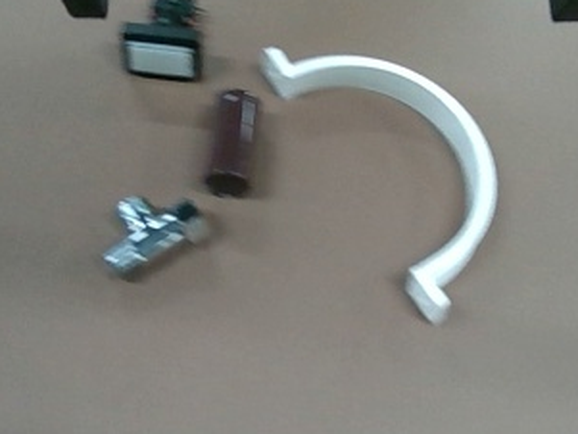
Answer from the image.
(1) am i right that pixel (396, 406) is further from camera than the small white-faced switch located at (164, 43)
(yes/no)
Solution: No.
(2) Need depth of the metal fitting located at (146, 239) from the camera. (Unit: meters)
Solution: About 0.422 m.
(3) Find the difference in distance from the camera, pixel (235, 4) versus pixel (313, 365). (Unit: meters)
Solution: About 0.111 m.
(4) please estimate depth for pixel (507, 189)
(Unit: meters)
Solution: About 0.474 m.
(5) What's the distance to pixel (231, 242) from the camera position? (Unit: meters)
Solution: About 0.444 m.
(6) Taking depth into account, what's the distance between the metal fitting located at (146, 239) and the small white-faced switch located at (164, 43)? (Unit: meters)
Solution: About 0.131 m.
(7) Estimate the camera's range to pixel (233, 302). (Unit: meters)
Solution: About 0.427 m.
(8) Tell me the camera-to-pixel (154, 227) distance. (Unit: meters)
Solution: About 0.425 m.
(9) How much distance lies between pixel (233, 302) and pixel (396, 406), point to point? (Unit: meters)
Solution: About 0.109 m.
